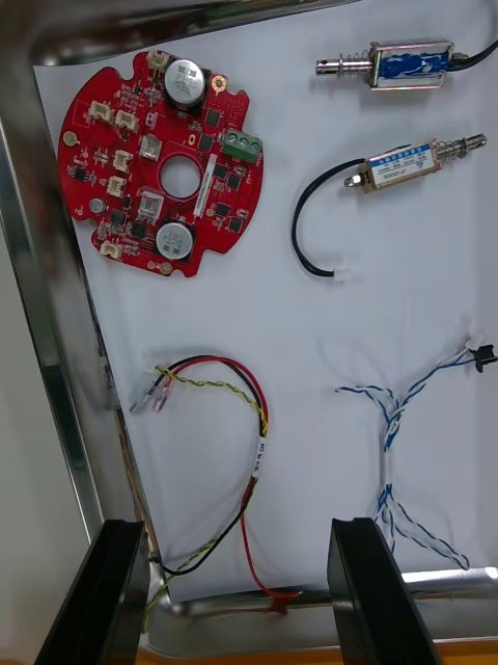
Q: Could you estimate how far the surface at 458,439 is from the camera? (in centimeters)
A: 21.8 centimetres
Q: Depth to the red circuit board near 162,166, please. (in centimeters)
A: 18.5 centimetres
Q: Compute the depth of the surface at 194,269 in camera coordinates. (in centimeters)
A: 19.8 centimetres
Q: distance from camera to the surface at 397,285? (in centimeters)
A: 19.9 centimetres
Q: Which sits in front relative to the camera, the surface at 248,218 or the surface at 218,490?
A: the surface at 248,218
